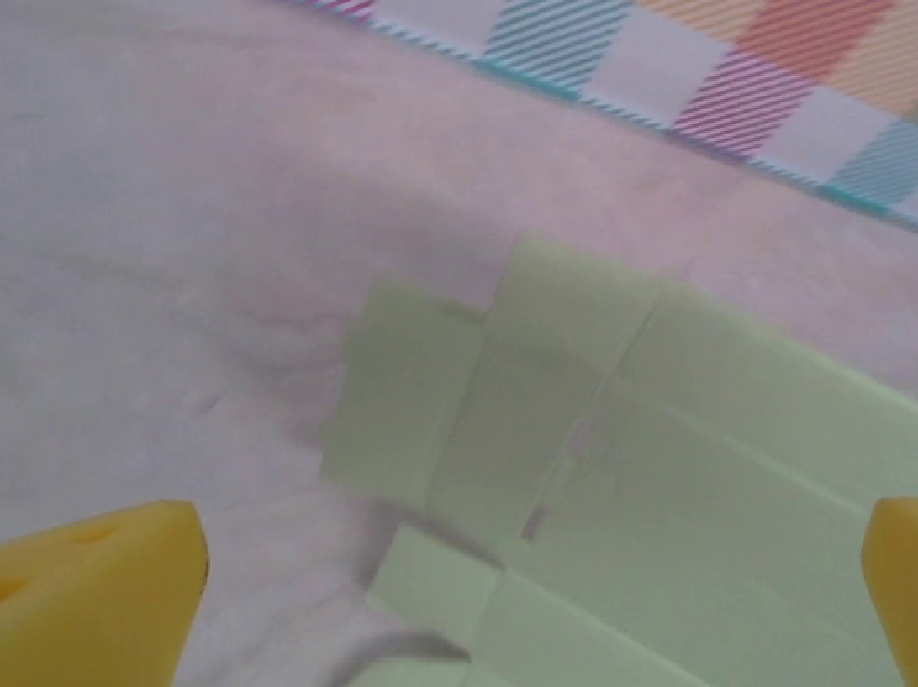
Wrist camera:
1. The green sheet located at 666,472, relative to the gripper: left side or right side?
right
